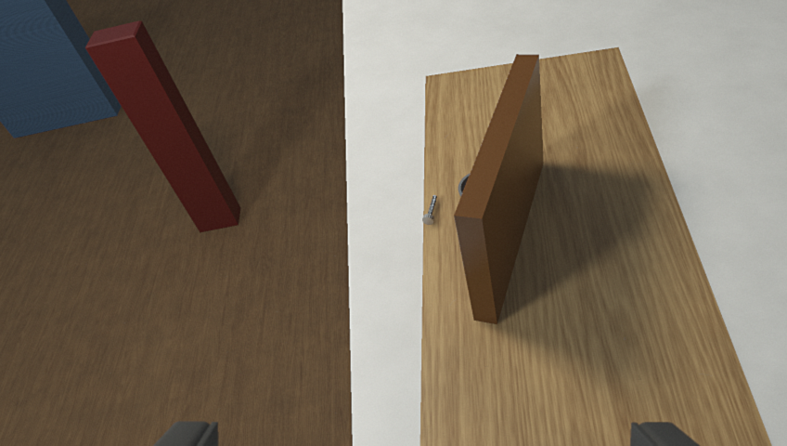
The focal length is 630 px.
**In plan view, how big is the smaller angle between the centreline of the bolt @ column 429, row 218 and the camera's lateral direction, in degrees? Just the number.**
75

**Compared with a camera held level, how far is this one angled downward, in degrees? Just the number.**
45

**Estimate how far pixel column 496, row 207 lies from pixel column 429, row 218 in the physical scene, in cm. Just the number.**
15.3

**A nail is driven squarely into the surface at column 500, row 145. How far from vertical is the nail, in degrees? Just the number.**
1

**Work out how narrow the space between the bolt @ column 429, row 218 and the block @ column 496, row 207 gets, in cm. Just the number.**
7.0

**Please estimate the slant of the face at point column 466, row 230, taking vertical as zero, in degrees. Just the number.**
0

